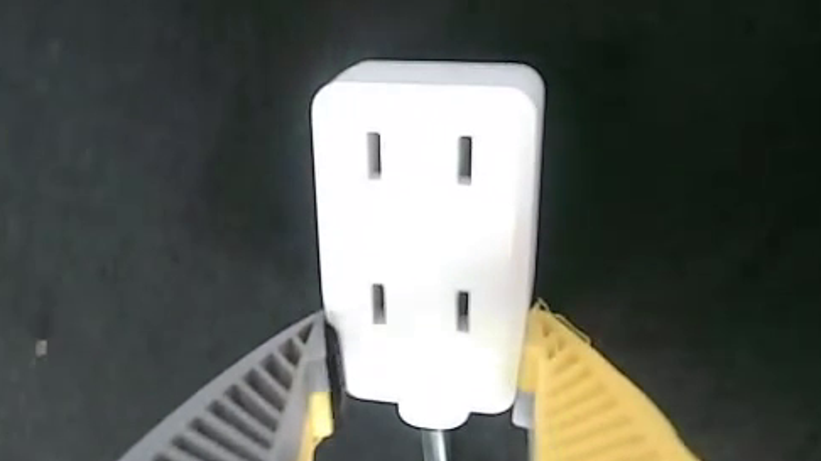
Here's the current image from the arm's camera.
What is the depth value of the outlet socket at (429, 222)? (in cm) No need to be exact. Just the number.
10
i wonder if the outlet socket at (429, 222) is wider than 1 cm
Yes
